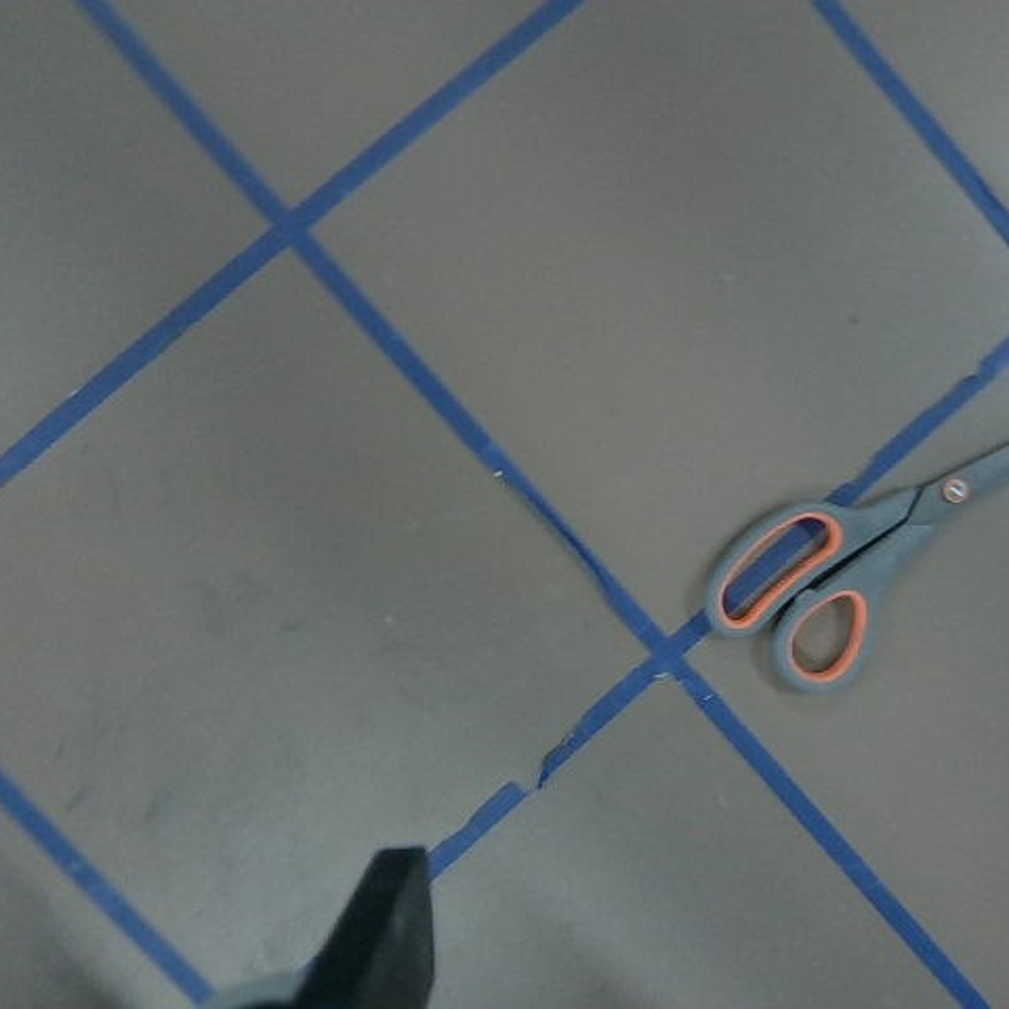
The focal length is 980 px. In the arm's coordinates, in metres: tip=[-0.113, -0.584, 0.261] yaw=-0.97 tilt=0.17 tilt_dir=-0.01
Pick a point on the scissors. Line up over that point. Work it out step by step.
Scissors: at (856, 547)
Spot straight below the gripper: (623, 663)
Error right in the image ≈ 0.101 m
Error up in the image ≈ 0.048 m
Image right, in the arm's axes = (cos(yaw), sin(yaw)) = (cos(-0.97), sin(-0.97)) = (0.565, -0.825)
Image up, in the arm's axes = (-sin(yaw), cos(yaw)) = (0.825, 0.565)
Move = error right · image right + error up · image up = 0.101 · (0.565, -0.825) + 0.048 · (0.825, 0.565) = (0.097, -0.056) m
Goal = tip + move = (-0.113, -0.584) + (0.097, -0.056) = (-0.016, -0.640) m
Distance to move = √(0.097² + (-0.056)²) = 0.112 m
Lined up already (within 0.02 m)? 0.112 ≥ 0.02, so no
